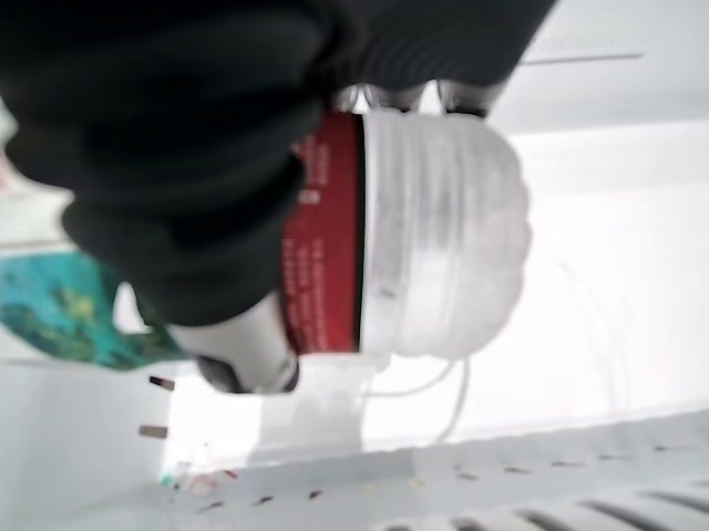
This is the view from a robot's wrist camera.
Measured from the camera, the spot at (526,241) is 0.08 m away.
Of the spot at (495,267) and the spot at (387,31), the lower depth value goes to the spot at (387,31).
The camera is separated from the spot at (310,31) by 0.05 m.
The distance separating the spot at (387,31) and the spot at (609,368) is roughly 0.28 m.
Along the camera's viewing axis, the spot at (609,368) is 0.25 m out.
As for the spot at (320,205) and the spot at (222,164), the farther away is the spot at (320,205).
